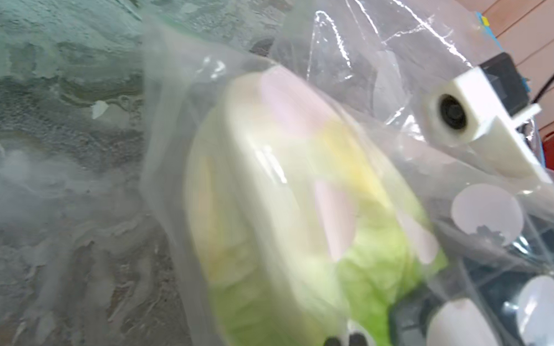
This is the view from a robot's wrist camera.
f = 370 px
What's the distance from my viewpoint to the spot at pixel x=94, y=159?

23.0 centimetres

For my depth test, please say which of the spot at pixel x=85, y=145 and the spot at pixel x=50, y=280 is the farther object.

the spot at pixel x=85, y=145

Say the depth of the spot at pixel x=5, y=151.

21.2 centimetres

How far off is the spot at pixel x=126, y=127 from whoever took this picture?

24.6 centimetres

